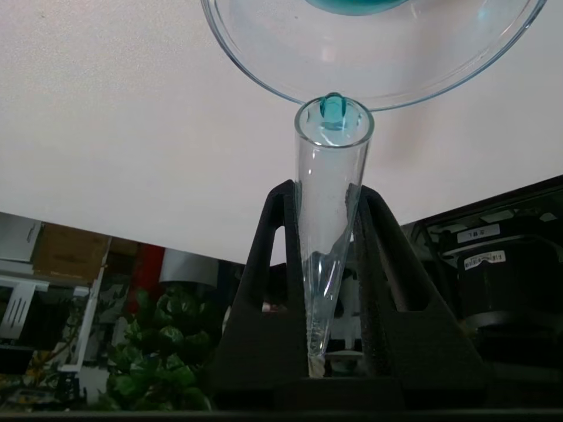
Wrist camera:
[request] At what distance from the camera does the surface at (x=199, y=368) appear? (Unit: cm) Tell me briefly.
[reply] Close to 201.1 centimeters.
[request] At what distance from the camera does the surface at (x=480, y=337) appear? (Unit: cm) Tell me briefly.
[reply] Close to 32.9 centimeters.
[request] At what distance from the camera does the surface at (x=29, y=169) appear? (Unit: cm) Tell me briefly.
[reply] Close to 30.0 centimeters.
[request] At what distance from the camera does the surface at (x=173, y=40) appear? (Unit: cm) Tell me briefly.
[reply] Close to 16.8 centimeters.
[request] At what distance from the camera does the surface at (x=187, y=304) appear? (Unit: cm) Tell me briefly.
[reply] Close to 215.7 centimeters.
